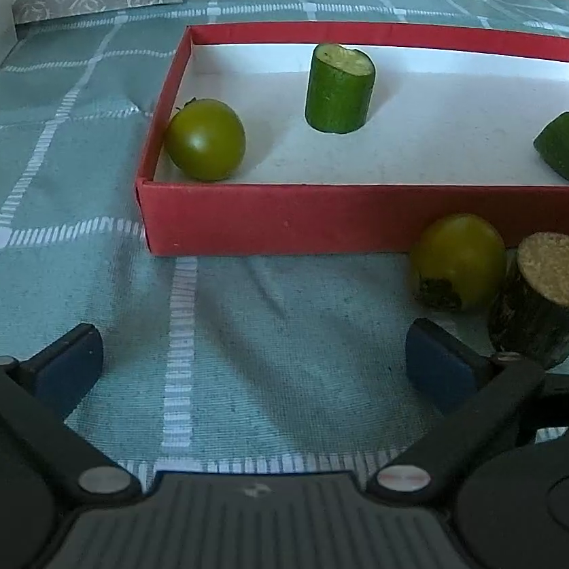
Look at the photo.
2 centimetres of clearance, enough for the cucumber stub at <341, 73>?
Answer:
no
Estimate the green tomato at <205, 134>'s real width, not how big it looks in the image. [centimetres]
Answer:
Looks like 3.6 centimetres.
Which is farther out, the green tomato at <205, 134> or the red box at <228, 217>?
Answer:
The farther one is the green tomato.
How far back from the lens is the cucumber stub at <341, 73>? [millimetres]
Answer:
It's about 245 millimetres away.
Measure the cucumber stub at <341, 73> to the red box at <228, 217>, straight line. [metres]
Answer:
Somewhere around 0.109 metres.
